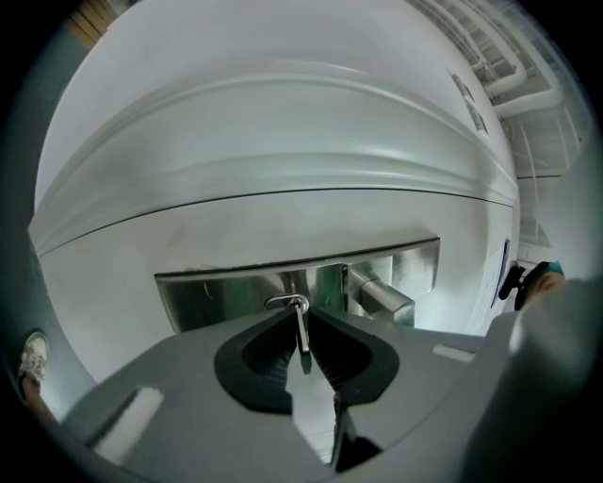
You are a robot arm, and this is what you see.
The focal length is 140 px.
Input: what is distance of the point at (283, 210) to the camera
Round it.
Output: about 14 cm
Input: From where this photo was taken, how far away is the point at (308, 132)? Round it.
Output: about 13 cm
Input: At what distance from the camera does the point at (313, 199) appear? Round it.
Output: about 14 cm
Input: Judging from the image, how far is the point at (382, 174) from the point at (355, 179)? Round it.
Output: about 4 cm
